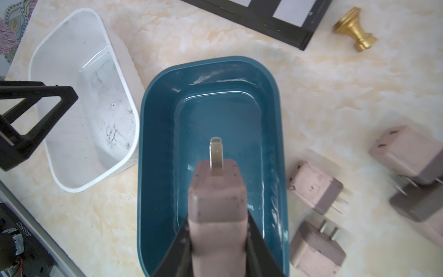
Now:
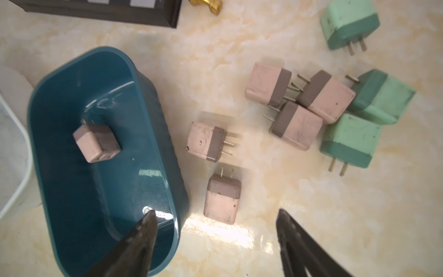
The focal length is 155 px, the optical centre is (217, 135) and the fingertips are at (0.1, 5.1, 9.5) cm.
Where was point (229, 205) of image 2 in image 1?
[327, 269]
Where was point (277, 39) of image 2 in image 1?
[430, 102]
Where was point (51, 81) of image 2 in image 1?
[177, 71]
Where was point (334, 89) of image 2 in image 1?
out of view
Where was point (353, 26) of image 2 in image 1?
out of view
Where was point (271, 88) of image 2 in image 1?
[423, 163]
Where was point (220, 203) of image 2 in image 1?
[318, 262]
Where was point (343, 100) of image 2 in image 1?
out of view
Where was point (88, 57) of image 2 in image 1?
[225, 62]
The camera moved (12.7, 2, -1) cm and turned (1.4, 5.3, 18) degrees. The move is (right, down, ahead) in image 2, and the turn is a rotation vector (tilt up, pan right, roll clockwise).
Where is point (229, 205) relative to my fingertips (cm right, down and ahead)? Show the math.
Match in image 1: (327, 269)
Lens distortion: small
Corrected for the turn = (327, 269) rotated by (-1.4, -5.3, -18) degrees = (342, 229)
Disparity in x = 342 - 229 = 113 px
Pixels from centre = 342 - 217 = 125 px
Depth = (focal length · move right - pixels from centre · move ahead) / disparity = (155 · 12.7 - 125 · (-1)) / 113 = (1968.5 - (-125)) / 113 = 2093.5 / 113 = 18.5 cm
Right of the camera ≈ 1.3 cm
Down from the camera ≈ 7.8 cm
From the fingertips = (right, down, depth) - fingertips = (1.3, 7.8, 18.5) - (0.1, 5.1, 9.5) = (1.2, 2.7, 9.0) cm
Between the fingers? no
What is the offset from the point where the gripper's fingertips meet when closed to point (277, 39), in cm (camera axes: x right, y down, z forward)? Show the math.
Match in image 1: (430, 102)
Lens distortion: small
Corrected for the turn = (430, 102) rotated by (-1.4, -5.3, -18) degrees = (375, 54)
Disparity in x = 375 - 277 = 98 px
Pixels from centre = 375 - 217 = 158 px
Depth = (focal length · move right - pixels from centre · move ahead) / disparity = (155 · 12.7 - 158 · (-1)) / 98 = (1968.5 - (-158)) / 98 = 2126.5 / 98 = 21.7 cm
Right of the camera ≈ 8.3 cm
Down from the camera ≈ -12.6 cm
From the fingertips = (right, down, depth) - fingertips = (8.3, -12.6, 21.7) - (0.1, 5.1, 9.5) = (8.2, -17.7, 12.2) cm
Between the fingers? no
